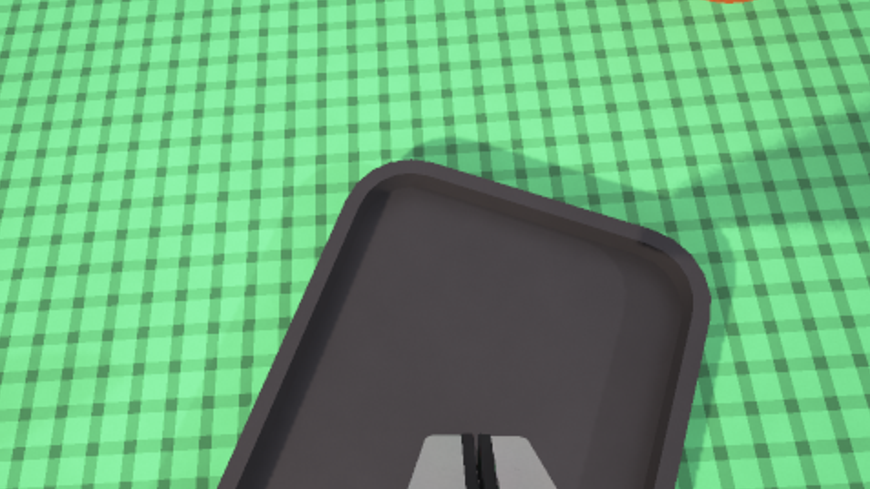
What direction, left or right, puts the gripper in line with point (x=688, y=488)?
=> Right
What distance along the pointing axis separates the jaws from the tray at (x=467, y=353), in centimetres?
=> About 7.3 centimetres
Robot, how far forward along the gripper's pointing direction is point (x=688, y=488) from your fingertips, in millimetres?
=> About 47 millimetres
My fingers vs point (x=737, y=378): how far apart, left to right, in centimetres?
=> Right: 8.7 centimetres
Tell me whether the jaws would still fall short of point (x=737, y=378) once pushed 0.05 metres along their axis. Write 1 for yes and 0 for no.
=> 1
